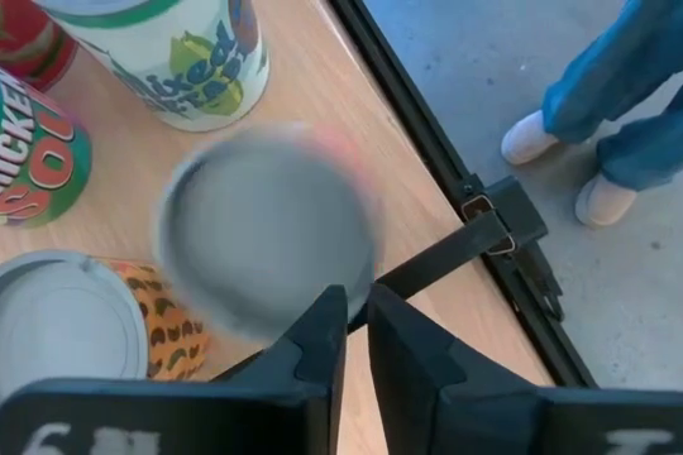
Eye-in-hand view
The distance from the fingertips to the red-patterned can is 19.0 cm.
